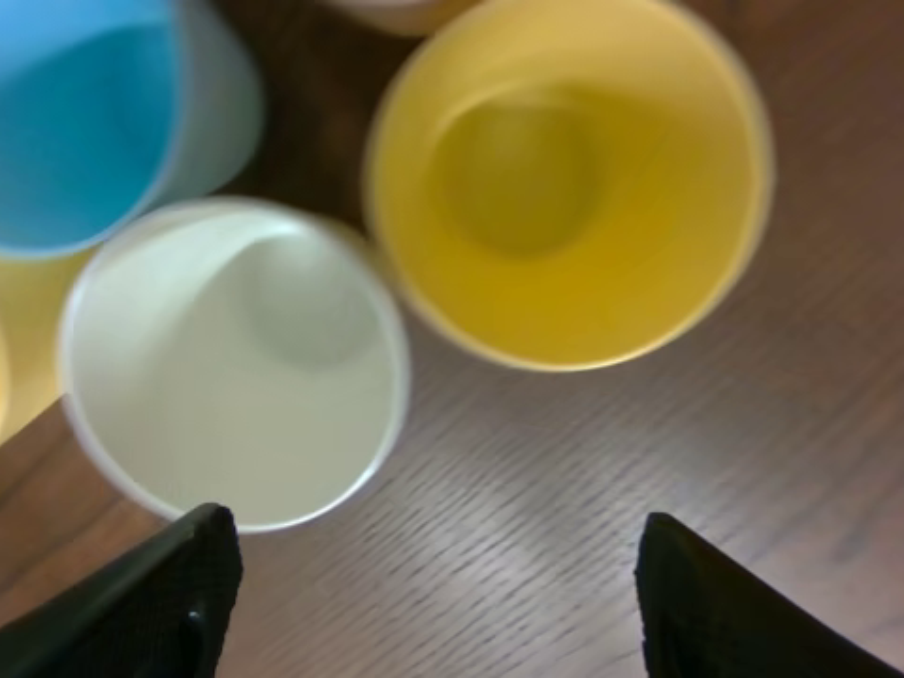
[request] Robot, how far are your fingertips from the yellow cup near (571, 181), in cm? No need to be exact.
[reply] 14 centimeters
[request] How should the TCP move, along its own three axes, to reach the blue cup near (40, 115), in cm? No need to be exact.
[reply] left 11 centimeters; up 6 centimeters; forward 10 centimeters
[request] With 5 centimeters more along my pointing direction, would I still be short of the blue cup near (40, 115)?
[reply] yep
